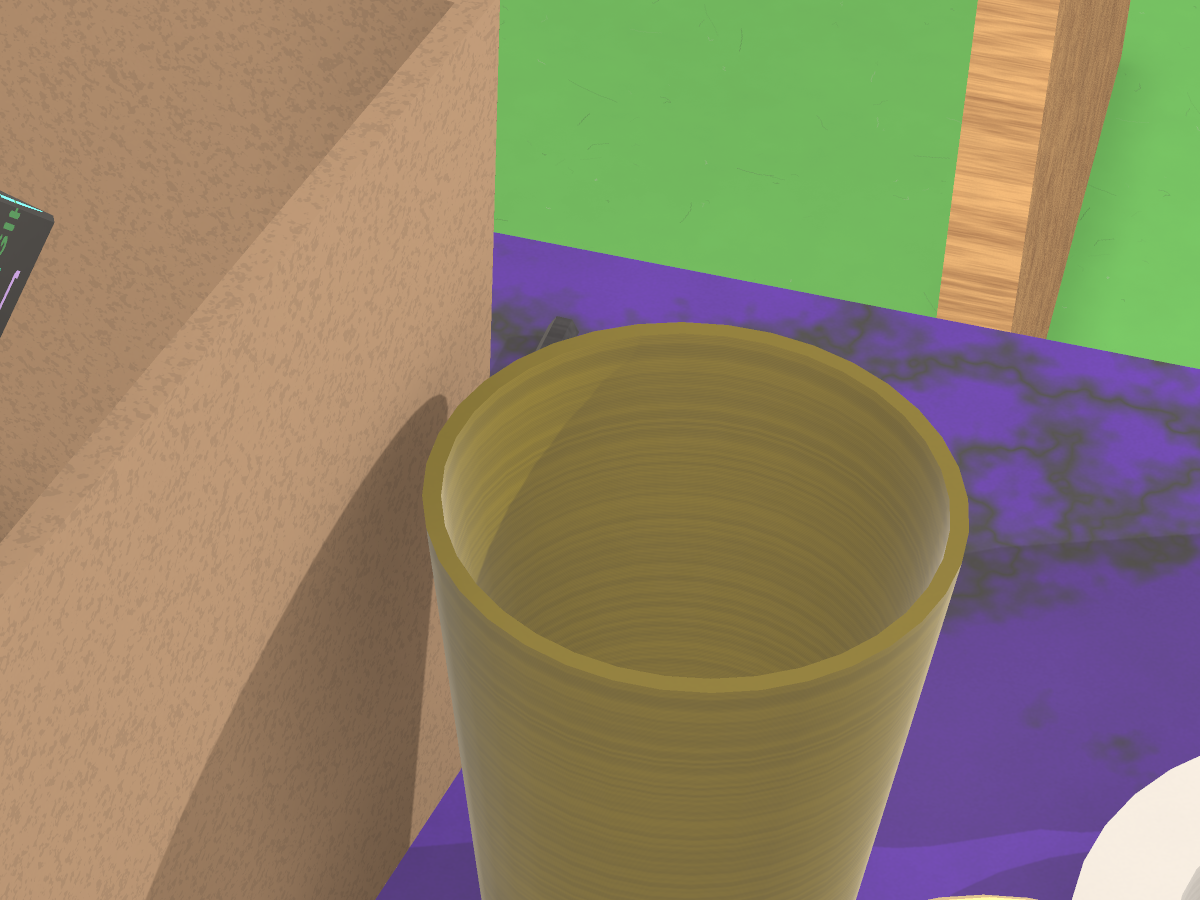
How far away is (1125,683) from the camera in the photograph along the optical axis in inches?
28.39

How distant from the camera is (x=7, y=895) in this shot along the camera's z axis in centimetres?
51.5

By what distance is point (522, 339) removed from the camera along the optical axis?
2.595 ft

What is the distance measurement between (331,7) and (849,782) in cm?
14.9

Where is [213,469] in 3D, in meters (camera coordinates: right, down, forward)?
(-0.056, 0.003, 0.538)

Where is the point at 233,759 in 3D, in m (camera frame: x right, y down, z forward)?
(-0.057, 0.048, 0.582)

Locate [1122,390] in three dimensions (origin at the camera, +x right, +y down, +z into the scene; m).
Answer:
(0.110, -0.013, 0.786)

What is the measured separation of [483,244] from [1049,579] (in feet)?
0.574

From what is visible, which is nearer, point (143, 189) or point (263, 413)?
point (263, 413)

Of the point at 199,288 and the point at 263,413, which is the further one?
the point at 199,288

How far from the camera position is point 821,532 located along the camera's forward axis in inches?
24.98

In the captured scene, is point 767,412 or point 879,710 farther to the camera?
point 767,412

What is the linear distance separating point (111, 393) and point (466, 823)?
4.02 inches

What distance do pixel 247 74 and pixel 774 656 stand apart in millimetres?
138

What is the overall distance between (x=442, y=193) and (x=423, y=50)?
1.03 inches

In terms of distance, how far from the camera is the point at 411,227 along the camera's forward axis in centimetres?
58.4

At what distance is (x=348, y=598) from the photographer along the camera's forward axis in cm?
60.9

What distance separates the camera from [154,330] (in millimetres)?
663

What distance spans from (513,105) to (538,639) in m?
1.876

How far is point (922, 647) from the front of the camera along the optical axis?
0.582 meters

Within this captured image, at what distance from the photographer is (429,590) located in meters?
0.647
